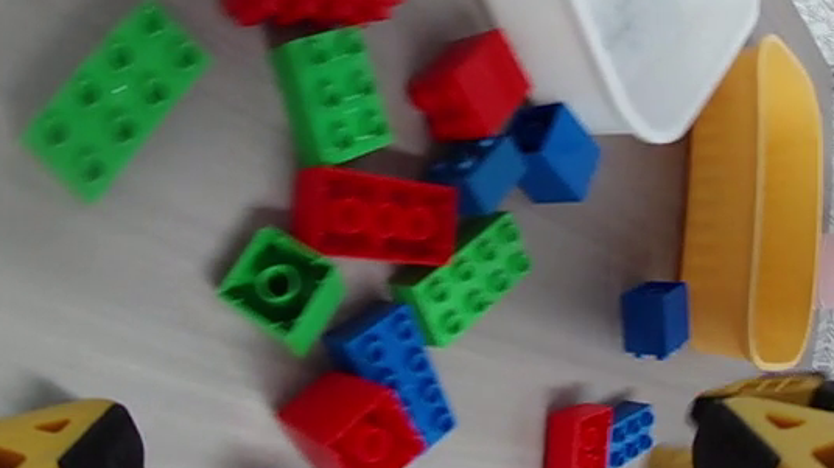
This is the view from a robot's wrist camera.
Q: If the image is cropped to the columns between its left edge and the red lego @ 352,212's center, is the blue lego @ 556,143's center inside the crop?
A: no
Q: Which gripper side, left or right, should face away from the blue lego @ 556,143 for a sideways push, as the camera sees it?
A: left
